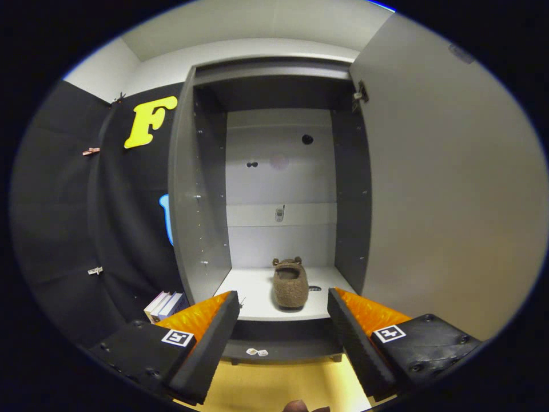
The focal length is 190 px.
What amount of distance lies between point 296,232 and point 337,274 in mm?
198

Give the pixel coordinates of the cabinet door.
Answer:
(450,189)

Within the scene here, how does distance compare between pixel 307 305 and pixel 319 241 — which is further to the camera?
pixel 319 241

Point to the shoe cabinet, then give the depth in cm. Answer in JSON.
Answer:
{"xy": [198, 189], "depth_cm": 38.0}

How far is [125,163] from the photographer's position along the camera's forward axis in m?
0.698

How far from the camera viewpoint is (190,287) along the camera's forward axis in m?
0.286

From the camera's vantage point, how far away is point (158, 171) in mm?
716

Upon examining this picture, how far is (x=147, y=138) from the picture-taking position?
0.721 metres

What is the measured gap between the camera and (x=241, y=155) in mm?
584

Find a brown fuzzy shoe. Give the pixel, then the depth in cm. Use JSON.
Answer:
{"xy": [290, 284], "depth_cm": 32.8}

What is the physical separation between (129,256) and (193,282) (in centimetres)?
66.6

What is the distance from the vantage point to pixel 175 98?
28.76 inches

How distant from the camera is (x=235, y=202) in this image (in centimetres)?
58.6

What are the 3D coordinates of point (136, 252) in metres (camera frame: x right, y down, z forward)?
(-0.649, 0.240, 0.680)

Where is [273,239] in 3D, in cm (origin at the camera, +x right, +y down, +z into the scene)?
(-0.5, 12.1, 58.5)

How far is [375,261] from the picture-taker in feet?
1.035

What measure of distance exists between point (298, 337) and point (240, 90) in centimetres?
81.7

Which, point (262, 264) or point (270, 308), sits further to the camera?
point (262, 264)

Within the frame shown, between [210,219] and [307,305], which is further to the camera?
[210,219]

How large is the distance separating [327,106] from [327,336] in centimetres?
82.8
